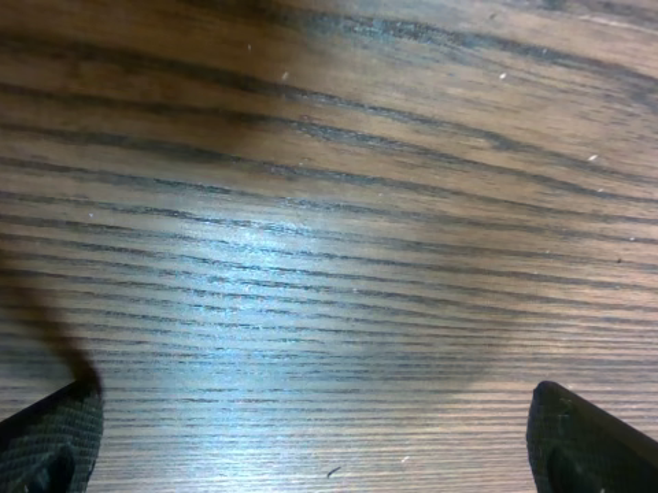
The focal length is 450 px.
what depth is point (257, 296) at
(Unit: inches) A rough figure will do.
3
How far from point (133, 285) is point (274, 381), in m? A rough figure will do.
0.04
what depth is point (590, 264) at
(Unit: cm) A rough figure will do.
10
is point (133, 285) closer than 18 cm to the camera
Yes
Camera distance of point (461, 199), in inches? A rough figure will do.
3
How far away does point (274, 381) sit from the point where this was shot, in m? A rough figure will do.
0.10
